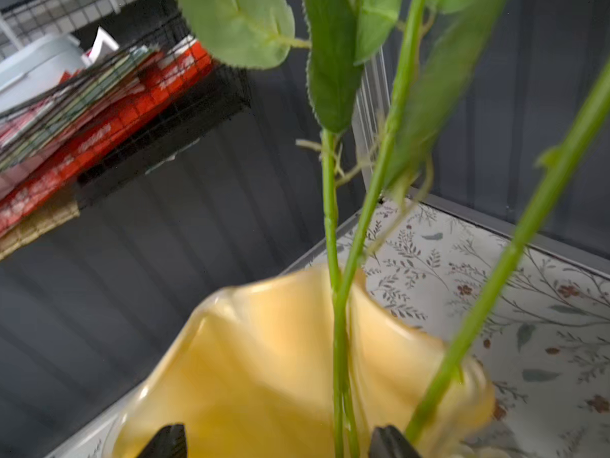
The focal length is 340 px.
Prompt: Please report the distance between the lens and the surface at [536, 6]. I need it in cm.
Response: Its depth is about 32.7 cm.

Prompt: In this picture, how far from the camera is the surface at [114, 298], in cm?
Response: Roughly 41.3 cm.

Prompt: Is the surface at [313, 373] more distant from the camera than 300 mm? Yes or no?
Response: no

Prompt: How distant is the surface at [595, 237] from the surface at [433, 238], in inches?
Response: My estimate is 6.4 in.

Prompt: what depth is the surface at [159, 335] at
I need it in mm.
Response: Depth: 471 mm.

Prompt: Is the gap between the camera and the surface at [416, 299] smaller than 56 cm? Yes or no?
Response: yes

